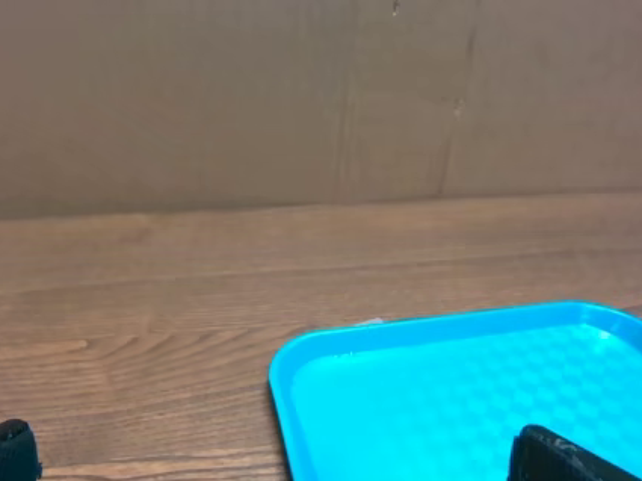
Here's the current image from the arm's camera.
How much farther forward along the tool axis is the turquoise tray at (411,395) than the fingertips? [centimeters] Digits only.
19.2
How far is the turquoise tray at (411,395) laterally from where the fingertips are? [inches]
right: 3.7
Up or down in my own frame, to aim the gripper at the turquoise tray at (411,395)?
down
